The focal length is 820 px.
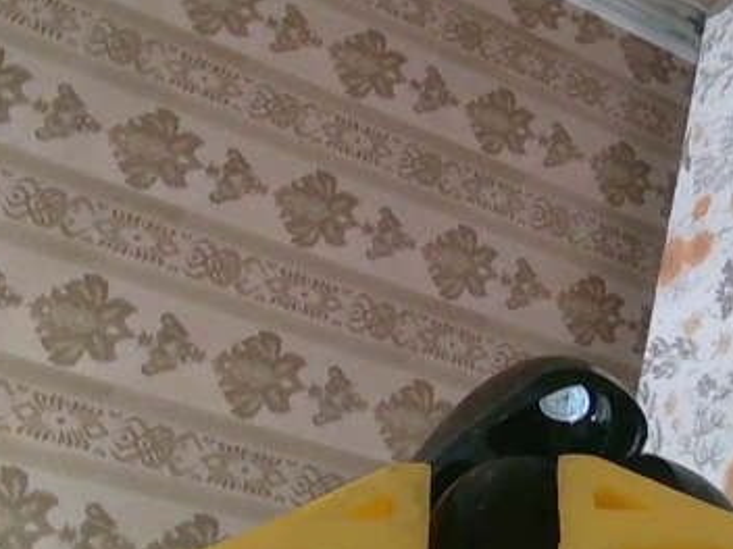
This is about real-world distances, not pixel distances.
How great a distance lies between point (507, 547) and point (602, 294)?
0.695 meters

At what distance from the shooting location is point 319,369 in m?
0.680

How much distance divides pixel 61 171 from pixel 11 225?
53 millimetres

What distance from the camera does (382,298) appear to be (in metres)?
0.701

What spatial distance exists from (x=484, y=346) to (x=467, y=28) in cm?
30.0

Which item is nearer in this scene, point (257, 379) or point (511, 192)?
point (257, 379)

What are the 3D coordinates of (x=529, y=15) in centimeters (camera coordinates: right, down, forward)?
(16.1, -25.7, 77.5)

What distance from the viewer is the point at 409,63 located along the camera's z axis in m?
0.735

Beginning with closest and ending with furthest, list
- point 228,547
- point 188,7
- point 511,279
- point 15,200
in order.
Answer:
point 228,547 < point 15,200 < point 188,7 < point 511,279

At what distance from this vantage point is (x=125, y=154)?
0.662 meters

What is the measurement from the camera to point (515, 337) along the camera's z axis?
2.387 feet

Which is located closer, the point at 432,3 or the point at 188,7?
the point at 188,7

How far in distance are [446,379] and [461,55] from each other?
0.300m

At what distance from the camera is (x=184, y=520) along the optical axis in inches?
25.23

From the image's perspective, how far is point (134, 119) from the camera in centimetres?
66.6

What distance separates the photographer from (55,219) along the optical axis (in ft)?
2.107

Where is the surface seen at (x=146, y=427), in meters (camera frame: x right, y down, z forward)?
(-0.159, 0.111, 0.642)

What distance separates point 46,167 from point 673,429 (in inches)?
20.25

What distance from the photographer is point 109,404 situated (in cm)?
63.8

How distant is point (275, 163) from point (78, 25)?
0.188 meters

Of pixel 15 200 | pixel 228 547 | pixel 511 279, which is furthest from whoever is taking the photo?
pixel 511 279

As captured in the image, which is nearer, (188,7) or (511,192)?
(188,7)

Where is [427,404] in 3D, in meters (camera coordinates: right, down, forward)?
(0.053, 0.109, 0.699)
